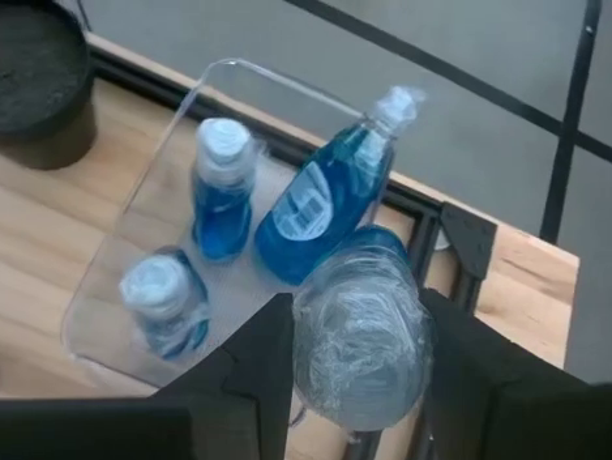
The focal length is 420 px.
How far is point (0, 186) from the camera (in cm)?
35.4
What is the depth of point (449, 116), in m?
1.523
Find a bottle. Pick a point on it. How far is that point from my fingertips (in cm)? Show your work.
Where the fingertips would meet: at (350, 309), depth ≈ 10.9 cm
Bottle: at (332, 194), depth ≈ 31.0 cm
Forward = object depth - fingertip depth = 31.0 - 10.9 = 20.1 cm
Right of the fingertips ≈ 0.6 cm
Down from the fingertips ≈ -5.0 cm
Total distance = √(forward² + right² + down²) = √(20.1² + 0.6² + (-5.0)²) = 20.7 cm
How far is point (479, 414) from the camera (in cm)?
6.5
